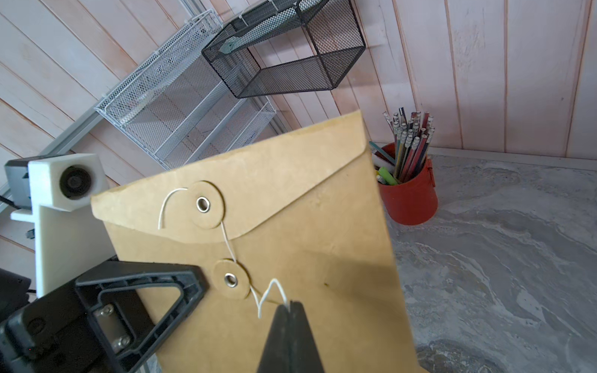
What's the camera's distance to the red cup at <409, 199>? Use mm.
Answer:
433 millimetres or so.
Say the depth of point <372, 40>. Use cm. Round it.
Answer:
That's 49 centimetres.
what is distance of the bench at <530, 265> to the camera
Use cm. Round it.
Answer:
36 centimetres from the camera.
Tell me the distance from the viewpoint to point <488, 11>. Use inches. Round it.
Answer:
I'd estimate 14 inches.
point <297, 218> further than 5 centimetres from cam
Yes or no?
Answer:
Yes
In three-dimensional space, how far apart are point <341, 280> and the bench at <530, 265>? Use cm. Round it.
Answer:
It's about 40 centimetres.
